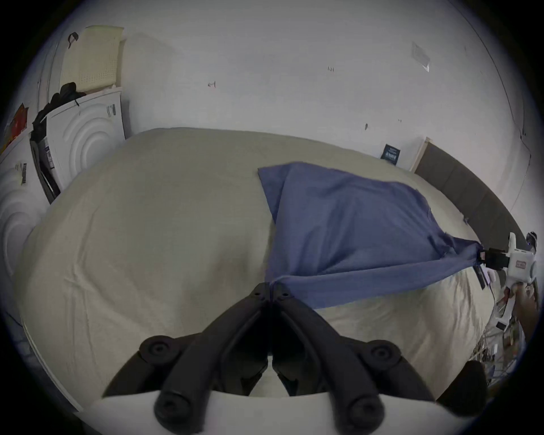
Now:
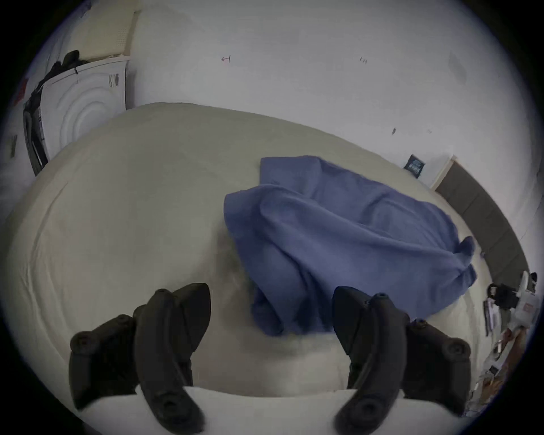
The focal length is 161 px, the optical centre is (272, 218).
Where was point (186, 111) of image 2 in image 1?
[185, 135]
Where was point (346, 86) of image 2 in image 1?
[318, 95]
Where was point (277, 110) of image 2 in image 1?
[262, 125]
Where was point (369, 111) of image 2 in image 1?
[341, 113]
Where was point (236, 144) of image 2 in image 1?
[237, 160]
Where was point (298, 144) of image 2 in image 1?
[283, 153]
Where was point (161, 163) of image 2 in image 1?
[188, 179]
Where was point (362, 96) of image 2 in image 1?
[333, 101]
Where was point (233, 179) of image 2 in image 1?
[243, 184]
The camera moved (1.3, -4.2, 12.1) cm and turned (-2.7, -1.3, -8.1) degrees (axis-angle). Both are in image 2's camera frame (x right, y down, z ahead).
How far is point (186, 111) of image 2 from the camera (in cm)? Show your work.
In image 1: (185, 135)
Lens distortion: too large to triangulate
Estimated depth ≈ 50.4 cm
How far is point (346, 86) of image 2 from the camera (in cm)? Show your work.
In image 1: (318, 95)
Lens distortion: too large to triangulate
Estimated depth ≈ 55.3 cm
